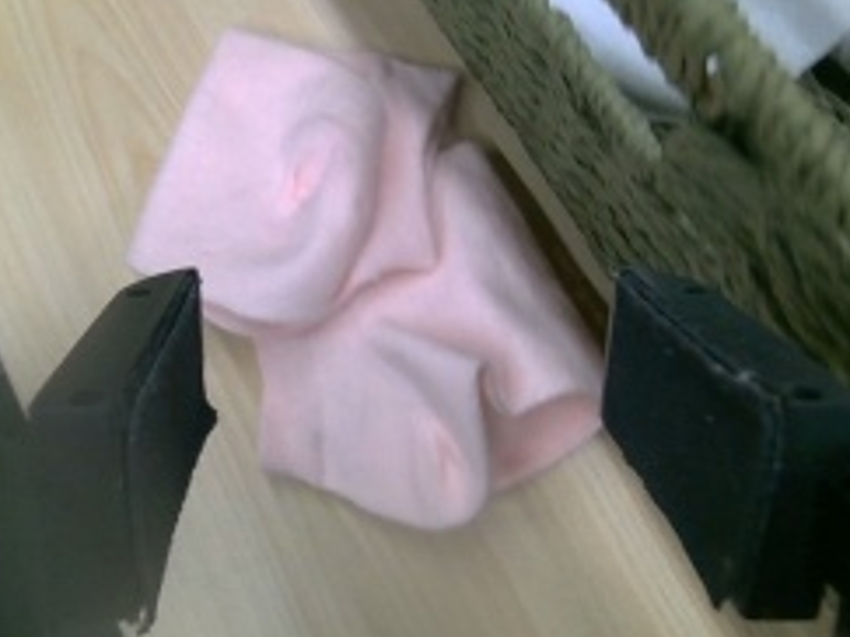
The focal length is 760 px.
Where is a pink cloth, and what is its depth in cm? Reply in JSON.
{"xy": [351, 232], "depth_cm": 22.3}
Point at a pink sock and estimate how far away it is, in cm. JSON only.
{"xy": [285, 208], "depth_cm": 22.6}
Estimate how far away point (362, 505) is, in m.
0.213
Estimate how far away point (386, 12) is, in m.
0.230
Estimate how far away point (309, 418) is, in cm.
22.0
